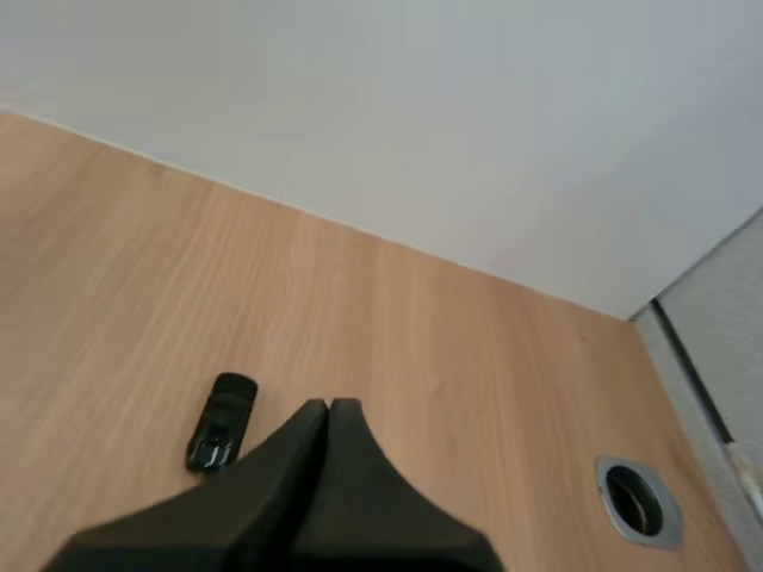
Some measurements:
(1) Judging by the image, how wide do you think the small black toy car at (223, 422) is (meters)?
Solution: 0.028 meters
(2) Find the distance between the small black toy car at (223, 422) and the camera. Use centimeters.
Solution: 26.8 centimeters
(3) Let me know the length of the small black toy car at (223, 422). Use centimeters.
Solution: 6.2 centimeters
